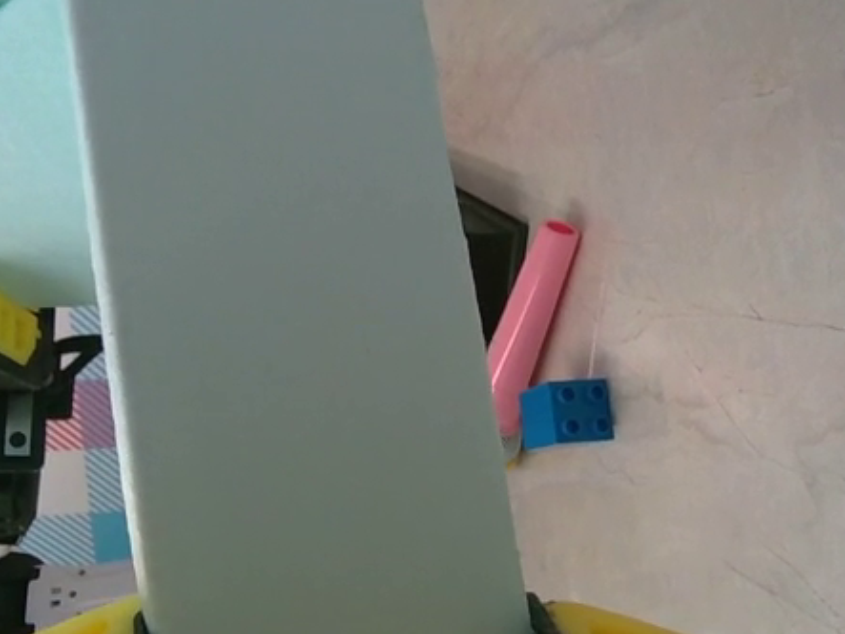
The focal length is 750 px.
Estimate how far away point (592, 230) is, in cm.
38.7
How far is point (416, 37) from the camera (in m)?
0.09
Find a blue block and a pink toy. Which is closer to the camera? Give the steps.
Blue block: pixel (559, 411), depth ≈ 36.9 cm
Pink toy: pixel (517, 340), depth ≈ 42.4 cm
Comparison: 36.9 < 42.4
Closer: blue block
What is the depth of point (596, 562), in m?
0.39
